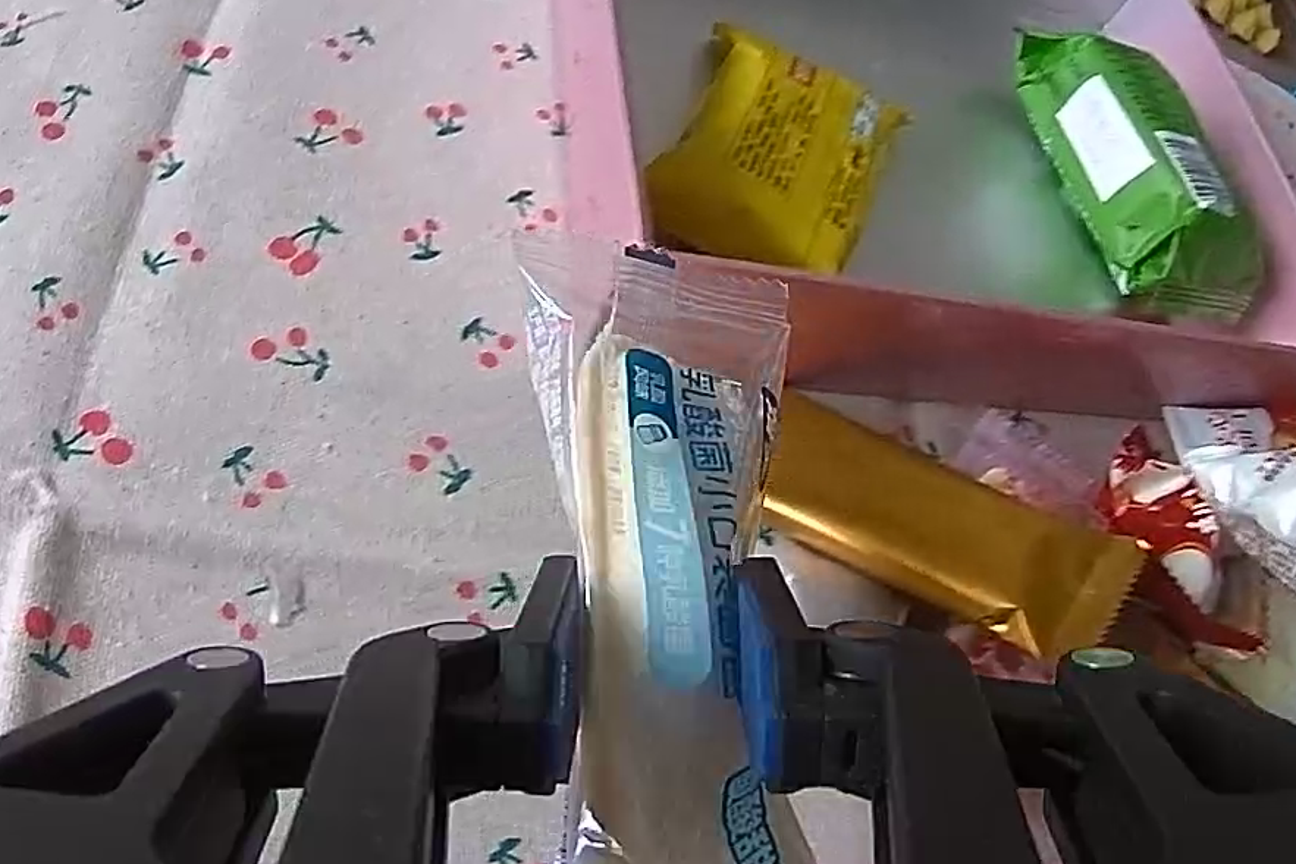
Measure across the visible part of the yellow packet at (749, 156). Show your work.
True size ≈ 5.1 cm
Endpoints: (684, 127), (867, 211)
Size in pixels = √((867 − 684)² + (211 − 127)²) = 201 px
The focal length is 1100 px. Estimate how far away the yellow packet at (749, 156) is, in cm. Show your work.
Depth = focal length × true size / size in pixels = 1100 × 5.1 / 201 = 27.9 cm
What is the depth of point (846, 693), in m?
0.101
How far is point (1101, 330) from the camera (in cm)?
25.3
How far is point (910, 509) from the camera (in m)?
0.222
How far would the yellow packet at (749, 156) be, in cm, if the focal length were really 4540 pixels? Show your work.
Depth = focal length × true size / size in pixels = 4540 × 5.1 / 201 = 115.2 cm
